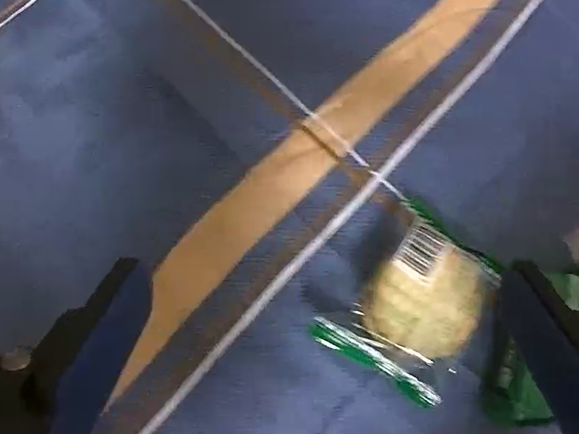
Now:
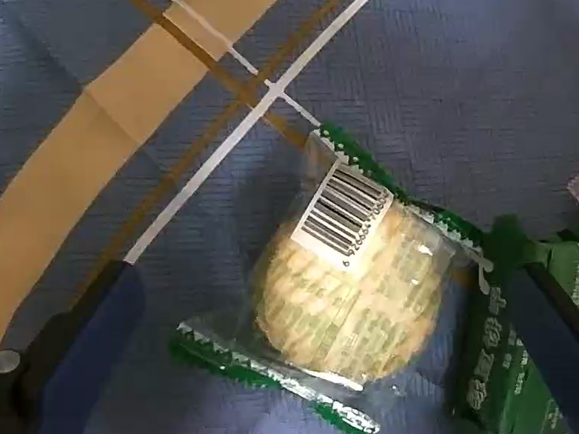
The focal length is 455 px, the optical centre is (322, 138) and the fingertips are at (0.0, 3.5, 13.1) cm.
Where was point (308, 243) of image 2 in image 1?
[402, 267]
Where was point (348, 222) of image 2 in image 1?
[426, 256]
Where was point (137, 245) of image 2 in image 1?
[285, 273]
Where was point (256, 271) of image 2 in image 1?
[370, 284]
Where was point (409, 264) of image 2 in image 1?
[460, 283]
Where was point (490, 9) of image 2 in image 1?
[520, 121]
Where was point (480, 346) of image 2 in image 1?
[506, 345]
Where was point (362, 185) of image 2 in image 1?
[434, 235]
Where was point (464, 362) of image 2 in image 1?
[496, 357]
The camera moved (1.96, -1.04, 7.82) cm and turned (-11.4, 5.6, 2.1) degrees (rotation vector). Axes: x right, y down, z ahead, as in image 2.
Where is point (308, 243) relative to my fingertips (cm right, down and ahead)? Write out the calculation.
Match in image 1: (402, 267)
Lens distortion: too large to triangulate
Depth ≈ 10.9 cm
Right of the camera = (x - centre x) × depth / focal length = (308 - 322) × 10.9 / 455 = -0.3 cm
Down from the camera = (y - centre y) × depth / focal length = (243 - 138) × 10.9 / 455 = 2.5 cm
Offset = (right, down, depth) - fingertips = (-0.3, 2.5, 10.9) - (0.0, 3.5, 13.1) = (-0.3, -1.0, -2.2) cm
Between the fingers? maybe
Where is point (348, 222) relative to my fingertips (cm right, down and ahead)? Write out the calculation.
Match in image 1: (426, 256)
Lens distortion: too large to triangulate
Depth ≈ 11.3 cm
Right of the camera = (x - centre x) × depth / focal length = (348 - 322) × 11.3 / 455 = 0.6 cm
Down from the camera = (y - centre y) × depth / focal length = (222 - 138) × 11.3 / 455 = 2.1 cm
Offset = (right, down, depth) - fingertips = (0.6, 2.1, 11.3) - (0.0, 3.5, 13.1) = (0.6, -1.4, -1.8) cm
Between the fingers? maybe
